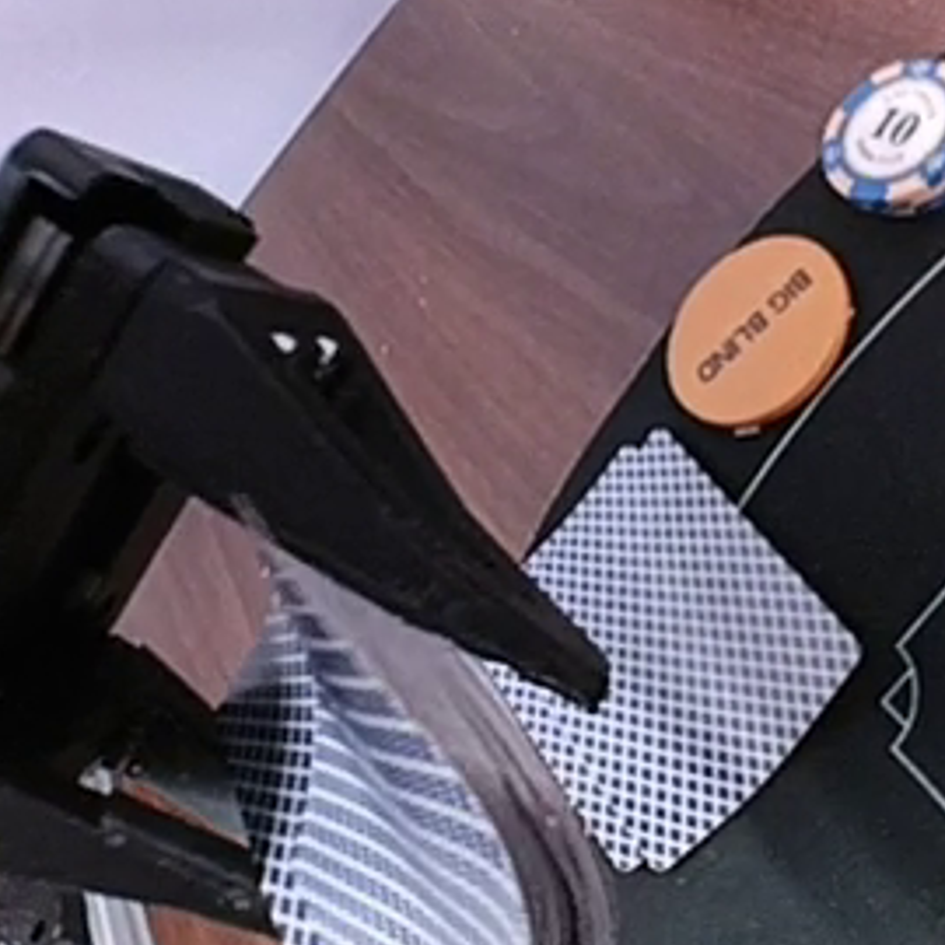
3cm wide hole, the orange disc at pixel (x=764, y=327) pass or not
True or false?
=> false
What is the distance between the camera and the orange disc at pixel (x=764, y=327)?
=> 26.7cm
